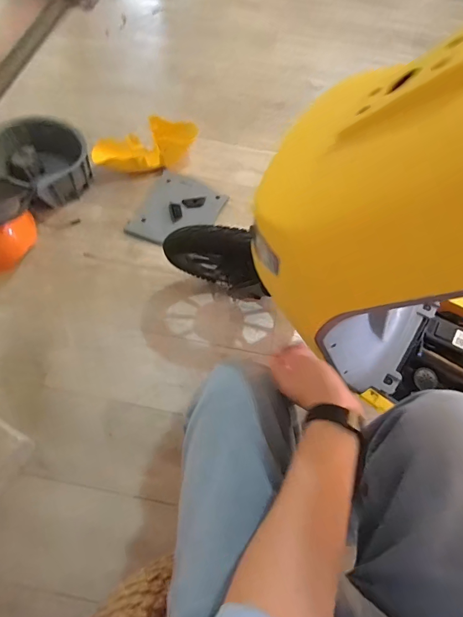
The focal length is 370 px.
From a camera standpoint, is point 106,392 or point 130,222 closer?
point 106,392

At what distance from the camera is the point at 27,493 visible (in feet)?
2.655

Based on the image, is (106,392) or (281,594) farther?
(106,392)

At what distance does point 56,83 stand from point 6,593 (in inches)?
65.02

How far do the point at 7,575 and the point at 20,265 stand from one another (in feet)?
2.522

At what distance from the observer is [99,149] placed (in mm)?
1153

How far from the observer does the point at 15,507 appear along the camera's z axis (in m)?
0.794

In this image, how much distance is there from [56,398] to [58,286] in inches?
13.22

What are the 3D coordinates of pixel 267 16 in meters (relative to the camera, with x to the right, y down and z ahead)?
(0.168, -1.369, 1.718)

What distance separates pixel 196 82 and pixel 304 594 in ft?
5.342

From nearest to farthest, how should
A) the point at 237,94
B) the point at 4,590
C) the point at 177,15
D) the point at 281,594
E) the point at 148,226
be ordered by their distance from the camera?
the point at 281,594 → the point at 4,590 → the point at 148,226 → the point at 237,94 → the point at 177,15

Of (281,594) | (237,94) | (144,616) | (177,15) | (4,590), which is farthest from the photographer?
(177,15)

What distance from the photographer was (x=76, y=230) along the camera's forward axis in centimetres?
112.4

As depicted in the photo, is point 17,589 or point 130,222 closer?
point 17,589

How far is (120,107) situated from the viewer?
1446 millimetres

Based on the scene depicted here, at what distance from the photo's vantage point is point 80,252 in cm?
110.4

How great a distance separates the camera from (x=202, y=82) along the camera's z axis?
144.6 centimetres

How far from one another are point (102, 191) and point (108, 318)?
0.444 metres

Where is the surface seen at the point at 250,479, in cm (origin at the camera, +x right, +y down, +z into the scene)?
(2.1, 18.7, 40.0)

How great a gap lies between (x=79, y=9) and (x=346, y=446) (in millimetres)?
2108

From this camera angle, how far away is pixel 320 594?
30.4 cm

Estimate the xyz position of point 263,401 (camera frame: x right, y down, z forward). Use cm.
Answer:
(3.9, 11.2, 44.3)

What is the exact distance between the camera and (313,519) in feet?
1.077
